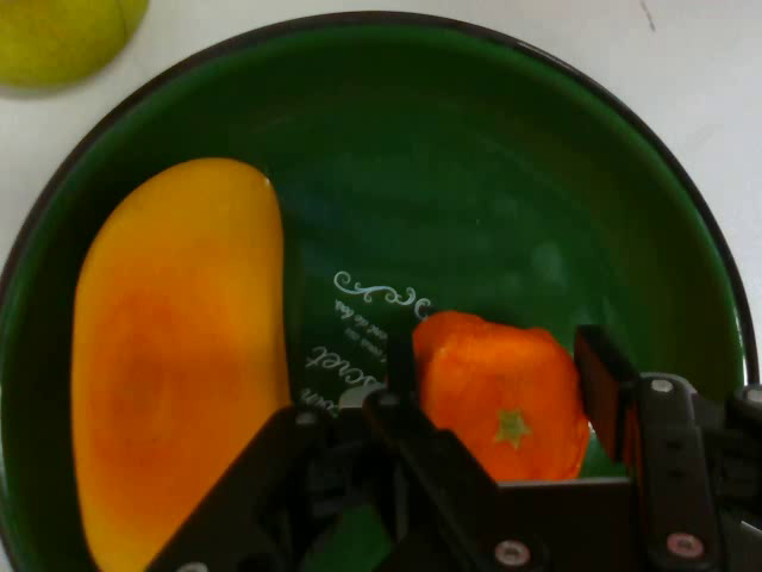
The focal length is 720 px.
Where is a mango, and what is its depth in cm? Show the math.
Position in the image: (179, 356)
Edge pixels: (71, 370), (285, 360)
Span in pixels = sqrt((285 - 71)**2 + (370 - 360)**2) = 214 px
Actual span ~ 5.6 cm
Depth = focal length * actual span / span in pixels = 720 * 5.6 / 214 = 18.8 cm
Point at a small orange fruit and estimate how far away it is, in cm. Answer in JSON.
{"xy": [505, 404], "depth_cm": 17.7}
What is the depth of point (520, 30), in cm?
25.0
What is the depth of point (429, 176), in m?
0.233
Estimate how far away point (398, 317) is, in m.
0.236
